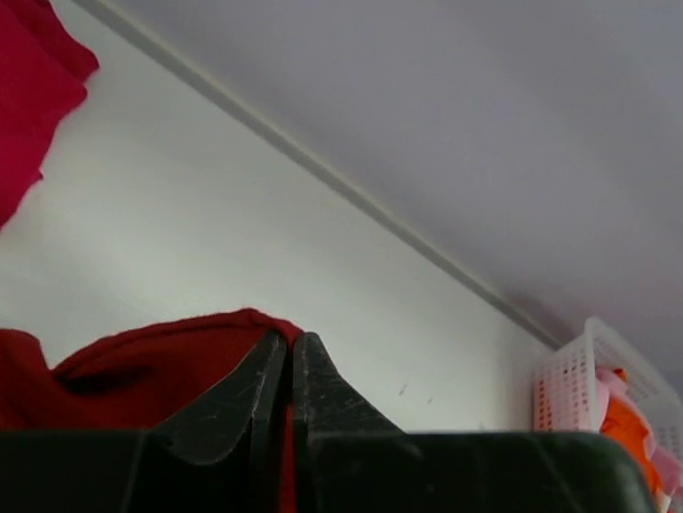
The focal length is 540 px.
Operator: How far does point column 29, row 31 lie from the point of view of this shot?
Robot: 39.0 cm
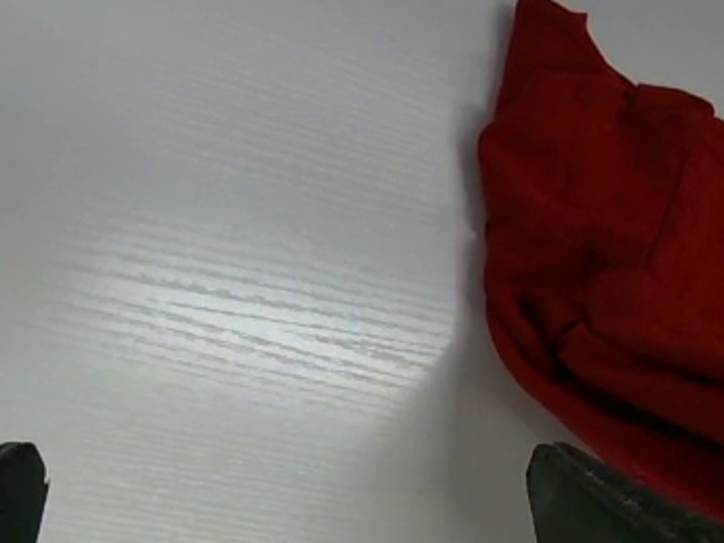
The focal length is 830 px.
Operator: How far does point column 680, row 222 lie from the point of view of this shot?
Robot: 40.6 cm
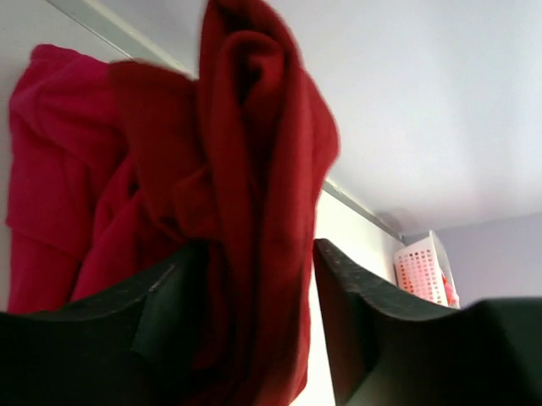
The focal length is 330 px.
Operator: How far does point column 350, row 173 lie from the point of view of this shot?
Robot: 59.2 cm
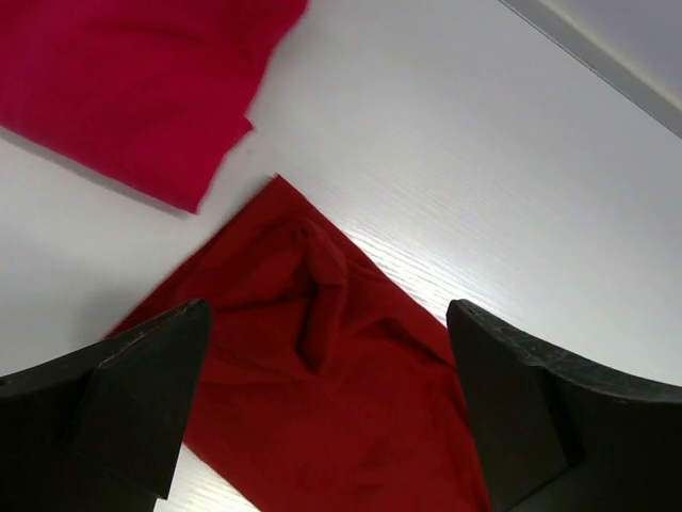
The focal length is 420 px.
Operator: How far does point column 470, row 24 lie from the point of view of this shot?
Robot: 29.7 cm
